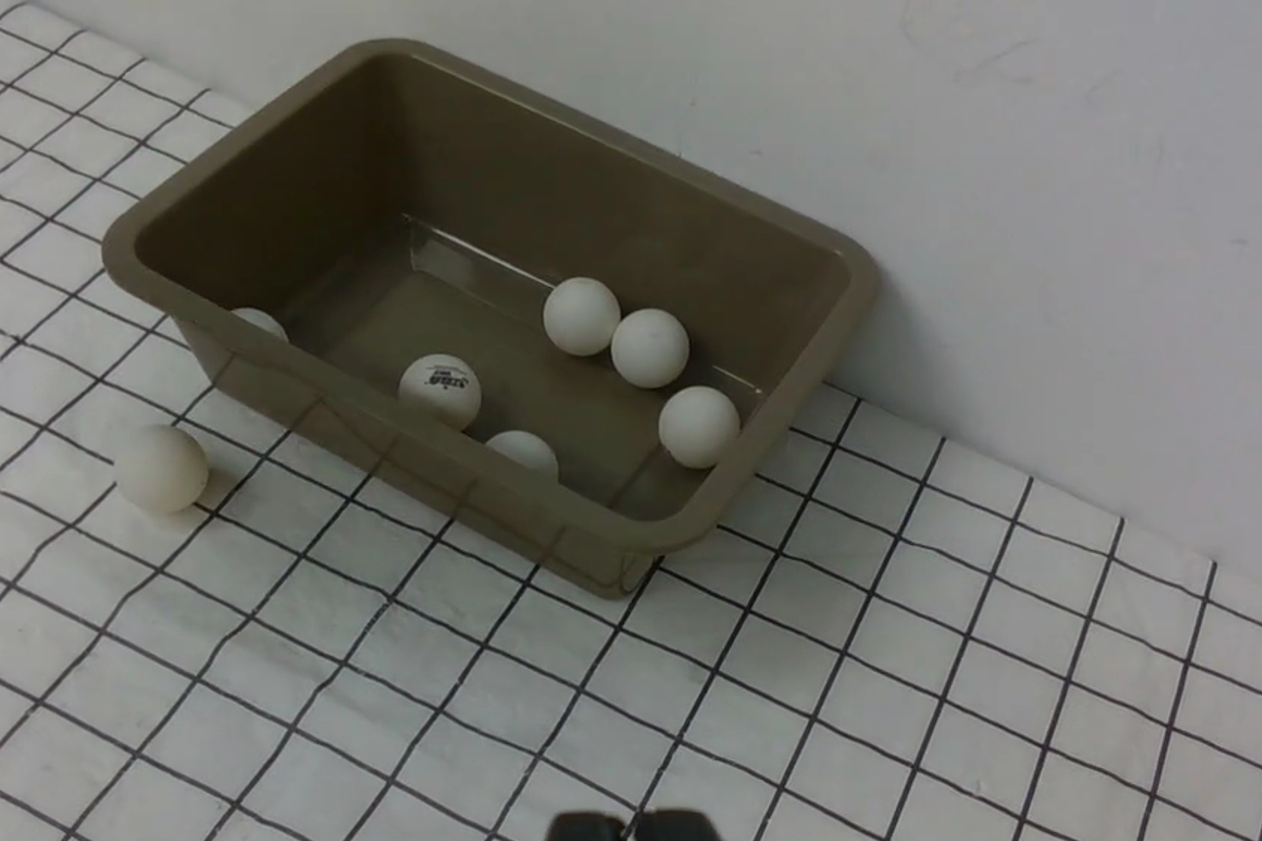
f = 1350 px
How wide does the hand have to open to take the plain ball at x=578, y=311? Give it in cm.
4.0 cm

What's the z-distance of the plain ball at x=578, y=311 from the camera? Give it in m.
0.700 m

